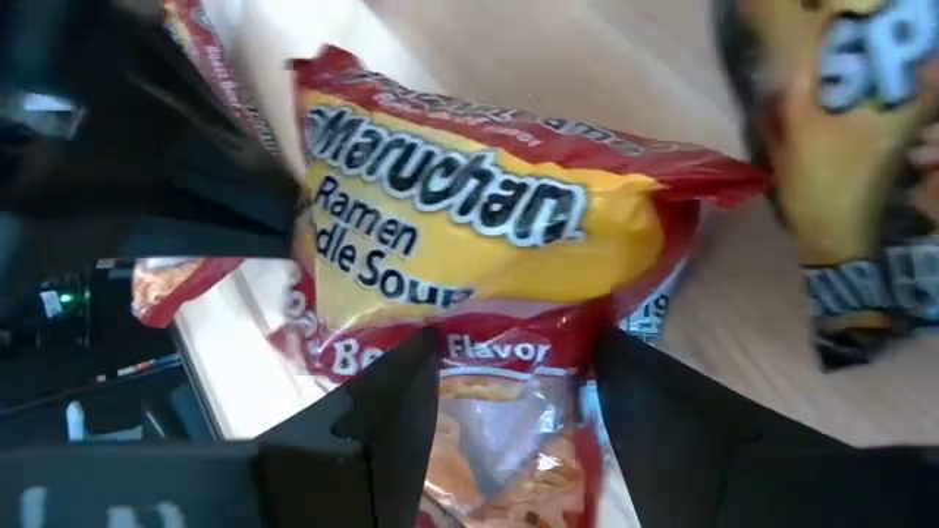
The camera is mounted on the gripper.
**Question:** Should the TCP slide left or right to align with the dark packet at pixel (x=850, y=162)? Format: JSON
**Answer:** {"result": "right"}

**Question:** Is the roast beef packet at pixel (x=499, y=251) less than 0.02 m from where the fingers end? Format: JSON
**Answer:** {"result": false}

